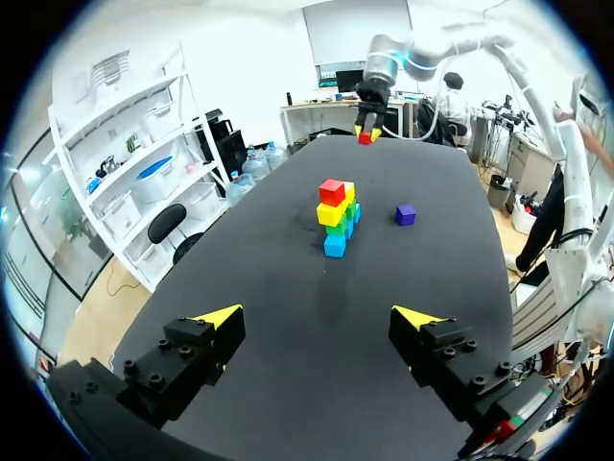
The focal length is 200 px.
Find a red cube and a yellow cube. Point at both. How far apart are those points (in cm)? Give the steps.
Red cube: pixel (331, 189), depth ≈ 30.2 cm
Yellow cube: pixel (329, 215), depth ≈ 31.5 cm
Difference in the image plane ≈ 3.9 cm
Depth difference = 31.5 - 30.2 = 1.3 cm
Straight-line distance = √(difference in the image plane² + depth difference²) = √(3.9² + 1.3²) = 4.1 cm
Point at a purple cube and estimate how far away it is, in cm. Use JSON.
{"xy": [406, 211], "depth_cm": 37.2}
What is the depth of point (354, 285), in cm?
31.0
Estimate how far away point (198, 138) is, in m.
1.651
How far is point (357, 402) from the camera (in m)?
0.179
